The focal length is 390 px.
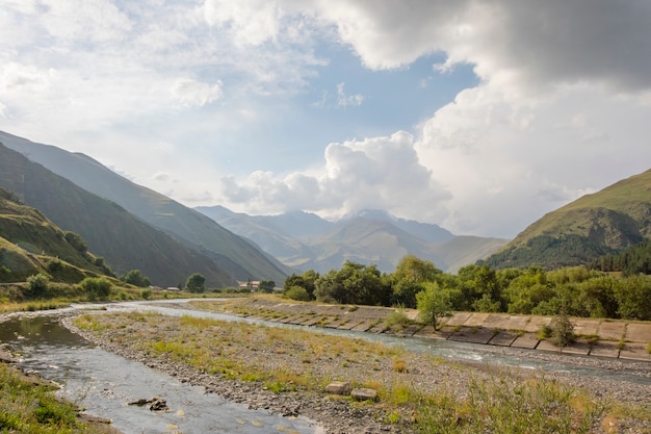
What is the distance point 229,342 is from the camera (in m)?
42.9

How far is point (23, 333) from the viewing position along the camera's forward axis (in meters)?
46.0

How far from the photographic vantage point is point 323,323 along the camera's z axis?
74938 millimetres

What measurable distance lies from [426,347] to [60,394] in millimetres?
40845

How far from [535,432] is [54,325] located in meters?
63.3

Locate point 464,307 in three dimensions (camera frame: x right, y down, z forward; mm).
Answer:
(27347, 17822, 77438)

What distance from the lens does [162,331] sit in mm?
49500

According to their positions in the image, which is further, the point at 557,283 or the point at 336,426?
the point at 557,283

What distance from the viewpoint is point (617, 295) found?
5753 cm

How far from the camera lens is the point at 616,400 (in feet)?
84.3

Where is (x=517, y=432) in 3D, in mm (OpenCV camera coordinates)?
(5395, 6053, 11055)

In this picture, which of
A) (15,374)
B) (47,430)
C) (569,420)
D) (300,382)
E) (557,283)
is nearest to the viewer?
(569,420)

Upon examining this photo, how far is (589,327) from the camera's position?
5069 cm

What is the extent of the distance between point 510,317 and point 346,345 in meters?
28.9

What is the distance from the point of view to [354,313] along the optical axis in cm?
7825

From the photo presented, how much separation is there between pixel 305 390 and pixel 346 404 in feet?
12.2

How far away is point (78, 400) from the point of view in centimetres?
2152

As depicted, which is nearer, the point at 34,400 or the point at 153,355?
the point at 34,400

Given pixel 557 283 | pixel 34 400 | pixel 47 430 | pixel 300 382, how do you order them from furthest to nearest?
1. pixel 557 283
2. pixel 300 382
3. pixel 34 400
4. pixel 47 430

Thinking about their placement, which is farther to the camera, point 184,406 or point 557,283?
point 557,283

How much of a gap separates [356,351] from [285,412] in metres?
21.6

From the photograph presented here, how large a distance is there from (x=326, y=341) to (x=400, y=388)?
23.6m

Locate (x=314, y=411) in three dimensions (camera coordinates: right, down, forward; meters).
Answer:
(-0.61, 10.79, 21.81)
